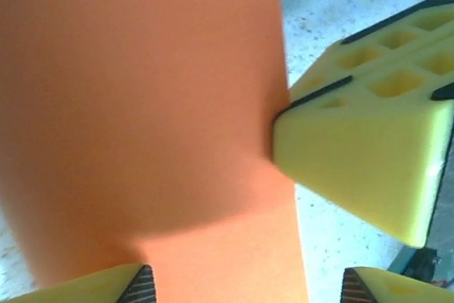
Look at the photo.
[INFO] Wrist image vertical direction from the gripper axis for the orange sheet at pixel (97,16): up
[INFO] the orange sheet at pixel (97,16) horizontal offset from tool tip (inches): 1.1 left
[INFO] axial distance tip to the orange sheet at pixel (97,16) (inches): 0.5
